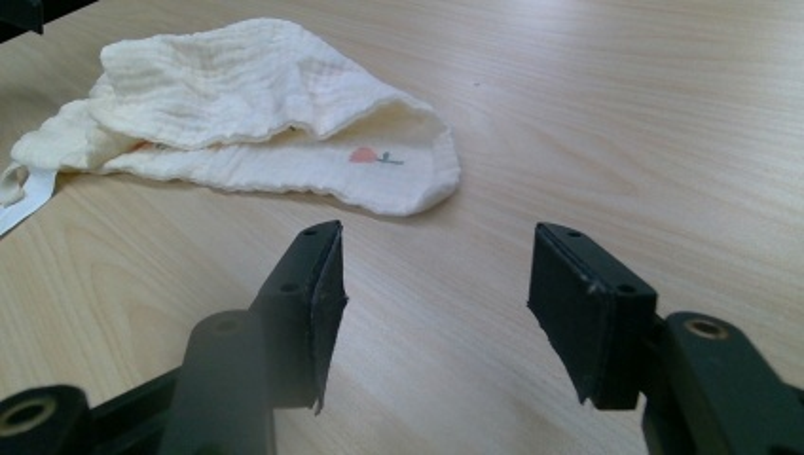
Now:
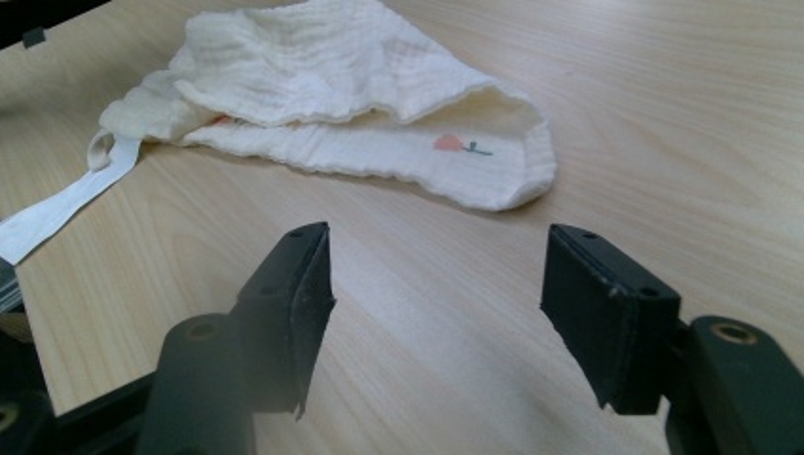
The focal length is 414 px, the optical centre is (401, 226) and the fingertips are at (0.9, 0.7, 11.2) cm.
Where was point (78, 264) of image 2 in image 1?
out of view
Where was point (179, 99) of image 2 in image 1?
[96, 128]
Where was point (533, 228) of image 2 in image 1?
[441, 229]
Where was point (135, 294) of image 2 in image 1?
[48, 328]
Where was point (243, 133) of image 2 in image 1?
[164, 158]
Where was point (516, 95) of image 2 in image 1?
[420, 107]
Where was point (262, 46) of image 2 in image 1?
[182, 71]
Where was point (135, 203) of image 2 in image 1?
[50, 235]
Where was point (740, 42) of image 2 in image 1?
[623, 51]
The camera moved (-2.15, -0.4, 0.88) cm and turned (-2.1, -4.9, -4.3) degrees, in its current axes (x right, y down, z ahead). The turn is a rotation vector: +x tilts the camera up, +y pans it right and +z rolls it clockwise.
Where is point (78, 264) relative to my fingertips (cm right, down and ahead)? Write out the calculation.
Same point in image 1: out of view, so can't triangulate
Depth ≈ 20.0 cm
Right of the camera ≈ -15.8 cm
Down from the camera ≈ 1.8 cm
From the fingertips = (right, down, depth) - fingertips = (-15.8, 1.8, 20.0) - (0.9, 0.7, 11.2) = (-16.7, 1.1, 8.8) cm
Between the fingers? no
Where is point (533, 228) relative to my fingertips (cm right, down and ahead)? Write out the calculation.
Same point in image 1: (441, 229)
Lens distortion: small
Without the rotation = (441, 229) rotated by (2.1, 4.9, 4.3) degrees = (477, 218)
Parallax in x = 477 - 533 = -56 px
Pixels from centre = 477 - 401 = 76 px
Depth = (focal length * move right - pixels from centre * move ahead) / parallax = (414 * (-2.15) - 76 * 0.88) / (-56) = (-890.1 - 66.88) / (-56) = -956.98 / (-56) = 17.1 cm
Right of the camera = (x - centre x) * depth / focal length = (533 - 401) * 17.1 / 414 = 5.5 cm
Down from the camera = (y - centre y) * depth / focal length = (228 - 226) * 17.1 / 414 = 0.1 cm
From the fingertips = (right, down, depth) - fingertips = (5.5, 0.1, 17.1) - (0.9, 0.7, 11.2) = (4.6, -0.6, 5.9) cm
Between the fingers? no
